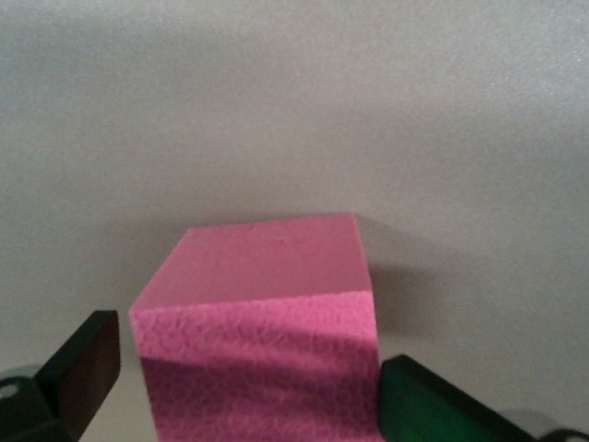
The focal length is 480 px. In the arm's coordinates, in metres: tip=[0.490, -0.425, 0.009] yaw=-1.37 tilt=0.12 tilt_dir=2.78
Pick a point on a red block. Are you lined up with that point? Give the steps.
Red block: pixel (255, 339)
Going straight down, the gripper lands at: (260, 339)
Gap right in the image ≈ 0.006 m
Gap up in the image ≈ 0.028 m
Image right, in the arm's axes = (cos(yaw), sin(yaw)) = (cos(-1.37), sin(-1.37)) = (0.199, -0.980)
Image up, in the arm's axes = (-sin(yaw), cos(yaw)) = (0.980, 0.199)
Move = gap right × image right + gap up × image up = 0.006 × (0.199, -0.980) + 0.028 × (0.980, 0.199) = (0.029, 0.000) m
New position = tip + move = (0.490, -0.425) + (0.029, 0.000) = (0.519, -0.425) m
Distance to move = √(0.029² + 0.000²) = 0.029 m
Lined up (within 0.02 m)? 0.029 ≥ 0.02, so no
